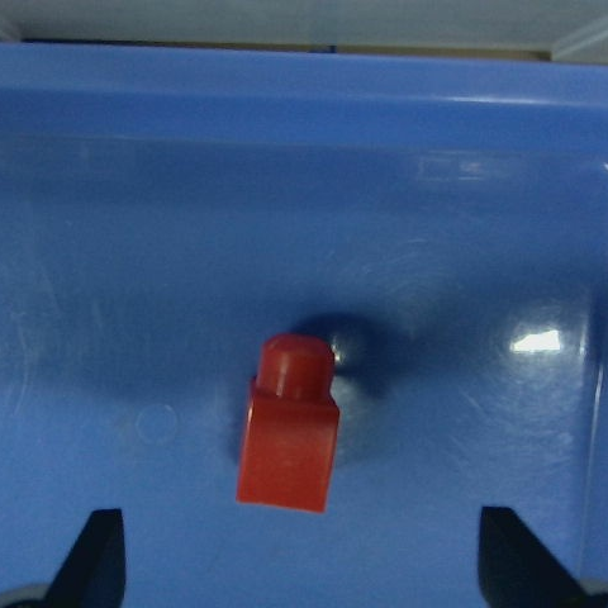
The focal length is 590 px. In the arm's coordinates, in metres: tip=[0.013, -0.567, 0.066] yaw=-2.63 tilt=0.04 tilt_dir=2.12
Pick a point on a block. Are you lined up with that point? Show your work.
Block: at (288, 430)
Where the gripper would land: (297, 469)
Offset right in the image ≈ -0.003 m
Offset up in the image ≈ 0.013 m
Image right, in the arm's axes = (cos(yaw), sin(yaw)) = (cos(-2.63), sin(-2.63)) = (-0.872, -0.490)
Image up, in the arm's axes = (-sin(yaw), cos(yaw)) = (0.490, -0.872)
Move = offset right × image right + offset up × image up = -0.003 × (-0.872, -0.490) + 0.013 × (0.490, -0.872) = (0.009, -0.010) m
Target = tip + move = (0.013, -0.567) + (0.009, -0.010) = (0.022, -0.577) m
Length of the move = √(0.009² + (-0.010)²) = 0.013 m
Lined up (within 0.02 m)? 0.013 < 0.02, so yes
